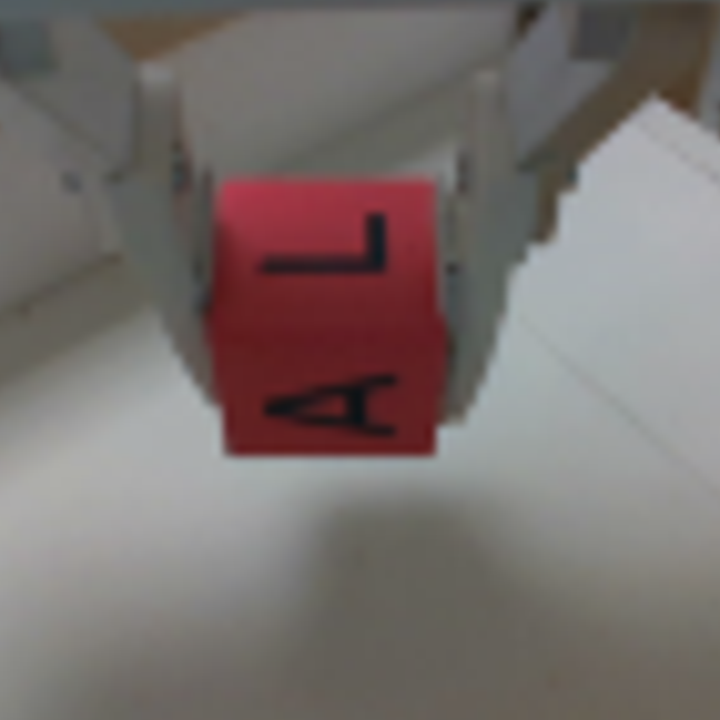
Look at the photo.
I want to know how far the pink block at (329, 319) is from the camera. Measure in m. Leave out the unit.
0.170
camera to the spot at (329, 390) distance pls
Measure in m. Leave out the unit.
0.182
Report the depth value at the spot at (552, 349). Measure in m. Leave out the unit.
0.264
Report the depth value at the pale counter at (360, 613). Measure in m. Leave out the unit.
0.224
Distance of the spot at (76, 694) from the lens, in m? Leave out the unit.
0.218
